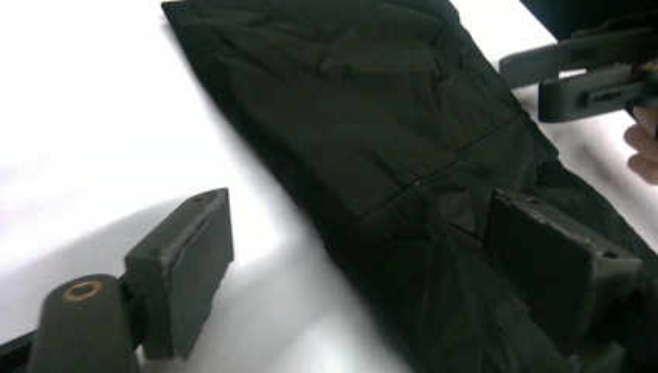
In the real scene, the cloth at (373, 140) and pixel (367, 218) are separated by 4.0 cm, point to point.
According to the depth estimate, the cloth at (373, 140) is 14.2 cm from the camera.
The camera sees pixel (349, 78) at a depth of 15.8 cm.
